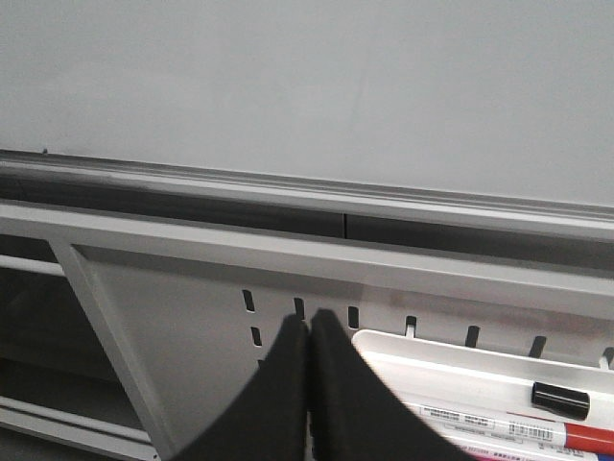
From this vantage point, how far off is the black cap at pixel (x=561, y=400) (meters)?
0.301 meters
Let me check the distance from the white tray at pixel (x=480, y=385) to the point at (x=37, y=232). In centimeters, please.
33.2 centimeters
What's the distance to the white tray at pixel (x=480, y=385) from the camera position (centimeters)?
32.0 centimeters
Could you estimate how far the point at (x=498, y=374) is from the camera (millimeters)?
325 millimeters
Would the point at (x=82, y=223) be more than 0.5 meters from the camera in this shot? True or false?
false
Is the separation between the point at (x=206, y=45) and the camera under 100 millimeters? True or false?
false
